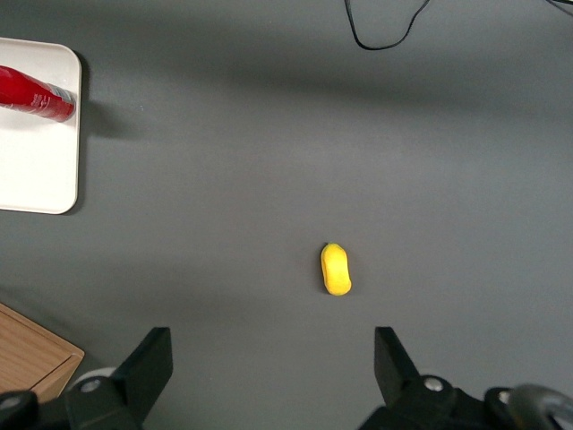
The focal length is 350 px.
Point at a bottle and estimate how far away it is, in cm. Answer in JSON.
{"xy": [24, 93], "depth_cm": 44.8}
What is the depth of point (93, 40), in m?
0.54
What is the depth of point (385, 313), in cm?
60.7
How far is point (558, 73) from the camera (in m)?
0.58
